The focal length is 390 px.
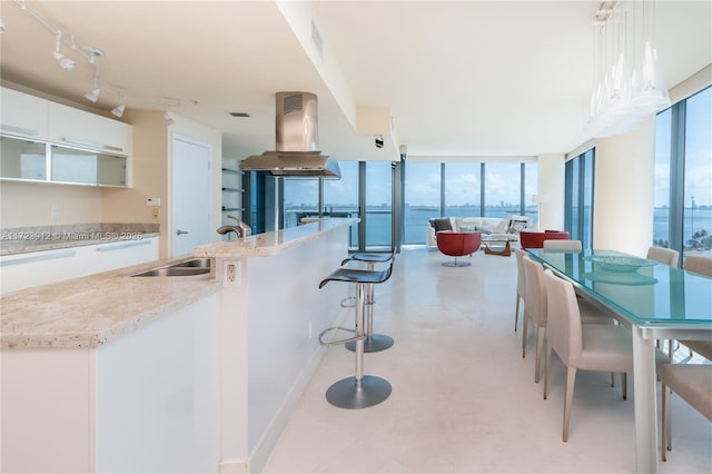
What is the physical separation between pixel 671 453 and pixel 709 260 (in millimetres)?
1752

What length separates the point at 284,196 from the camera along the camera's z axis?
10.3 m

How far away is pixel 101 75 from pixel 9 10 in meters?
1.02

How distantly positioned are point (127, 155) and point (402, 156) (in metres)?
6.92

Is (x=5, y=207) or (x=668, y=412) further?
(x=5, y=207)

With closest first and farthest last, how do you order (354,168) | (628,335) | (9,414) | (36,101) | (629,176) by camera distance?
(9,414)
(628,335)
(36,101)
(629,176)
(354,168)

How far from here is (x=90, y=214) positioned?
424 centimetres

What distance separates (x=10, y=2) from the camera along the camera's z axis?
6.62ft

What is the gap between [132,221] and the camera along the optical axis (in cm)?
435

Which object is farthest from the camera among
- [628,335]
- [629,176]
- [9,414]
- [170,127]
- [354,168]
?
[354,168]

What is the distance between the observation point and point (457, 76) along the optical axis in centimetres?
446

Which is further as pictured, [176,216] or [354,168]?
[354,168]

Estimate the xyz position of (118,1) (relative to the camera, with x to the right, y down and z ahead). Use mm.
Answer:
(-1211, -1199, 2002)

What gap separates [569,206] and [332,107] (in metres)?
9.03

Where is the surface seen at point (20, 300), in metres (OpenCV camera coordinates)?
(-1.15, 0.22, 1.35)

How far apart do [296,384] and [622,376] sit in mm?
2113

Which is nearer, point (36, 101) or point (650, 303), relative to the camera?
point (650, 303)

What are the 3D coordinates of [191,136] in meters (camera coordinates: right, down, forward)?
(-1.97, -1.21, 4.71)

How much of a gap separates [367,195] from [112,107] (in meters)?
6.75

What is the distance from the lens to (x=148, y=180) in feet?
14.1

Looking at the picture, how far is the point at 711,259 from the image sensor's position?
2973 millimetres

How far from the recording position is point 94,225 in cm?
427

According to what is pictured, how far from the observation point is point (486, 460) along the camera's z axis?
75.7 inches
